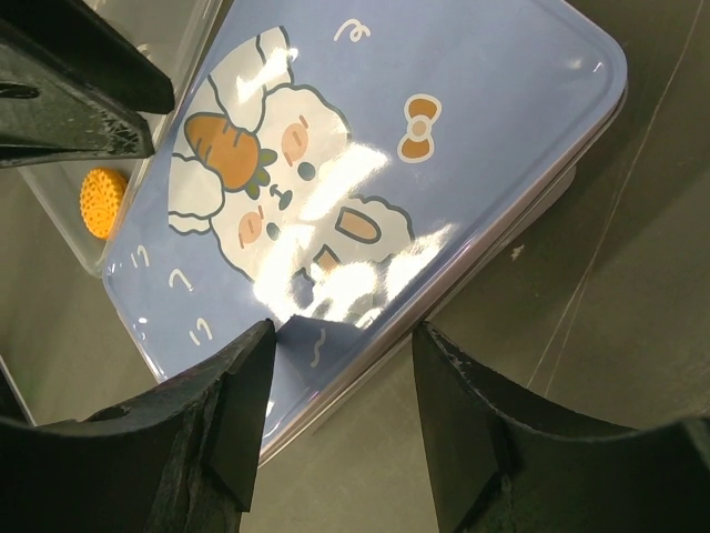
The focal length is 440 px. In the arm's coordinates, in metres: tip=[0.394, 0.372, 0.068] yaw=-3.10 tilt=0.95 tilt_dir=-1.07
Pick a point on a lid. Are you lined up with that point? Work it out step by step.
Lid: pixel (444, 144)
Spot straight below the gripper: (344, 329)
Offset right in the image ≈ 0.038 m
Offset up in the image ≈ 0.055 m
Image right, in the arm's axes = (cos(yaw), sin(yaw)) = (cos(-3.10), sin(-3.10)) = (-0.999, -0.042)
Image up, in the arm's axes = (-sin(yaw), cos(yaw)) = (0.042, -0.999)
Move = offset right * image right + offset up * image up = 0.038 * (-0.999, -0.042) + 0.055 * (0.042, -0.999) = (-0.036, -0.057) m
New position = tip + move = (0.394, 0.372) + (-0.036, -0.057) = (0.358, 0.315) m
Length of the move = sqrt((-0.036)^2 + (-0.057)^2) = 0.067 m
Lined up (within 0.02 m)? 0.067 >= 0.02, so no
